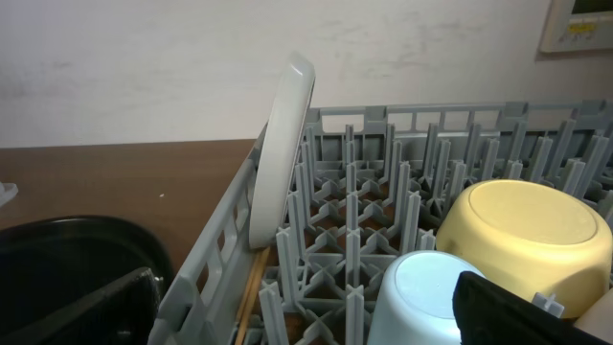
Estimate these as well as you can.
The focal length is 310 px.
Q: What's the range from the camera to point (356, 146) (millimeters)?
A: It's roughly 479 millimeters from the lens.
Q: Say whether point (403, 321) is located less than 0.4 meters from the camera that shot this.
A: yep
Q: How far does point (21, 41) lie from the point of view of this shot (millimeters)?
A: I'd estimate 578 millimeters.
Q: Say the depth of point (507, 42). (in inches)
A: The depth is 23.7 inches.
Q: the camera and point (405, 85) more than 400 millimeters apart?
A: yep
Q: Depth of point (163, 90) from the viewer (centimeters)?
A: Looks like 61.6 centimeters.
